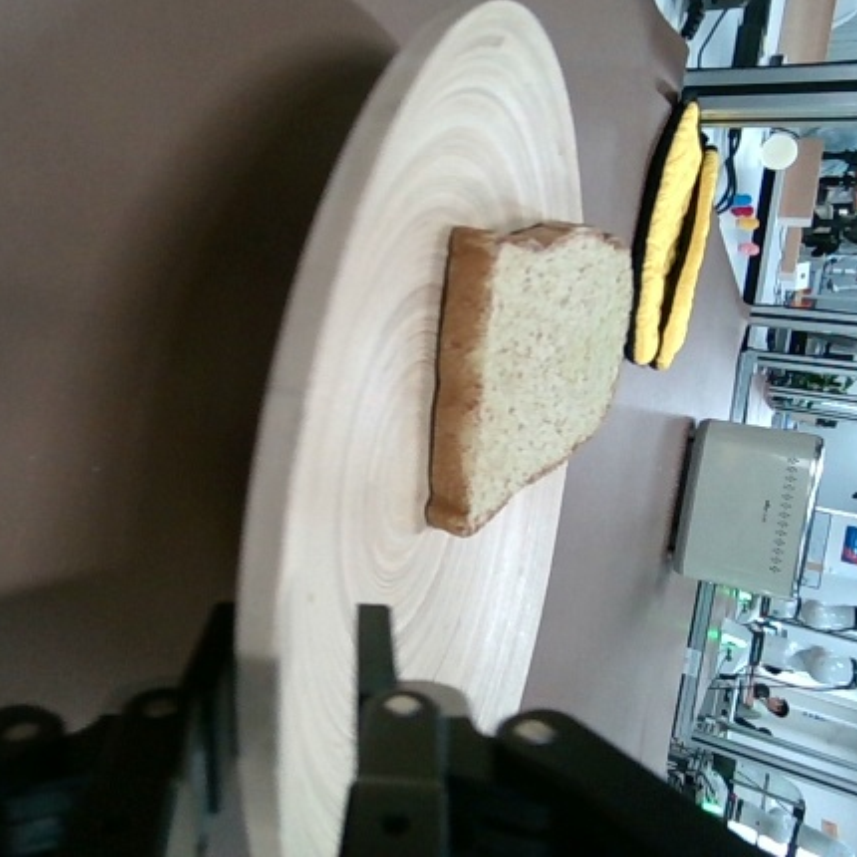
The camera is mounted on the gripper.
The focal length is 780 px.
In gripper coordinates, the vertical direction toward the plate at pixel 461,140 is up.
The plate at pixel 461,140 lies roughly 18.0 cm from the fingertips.
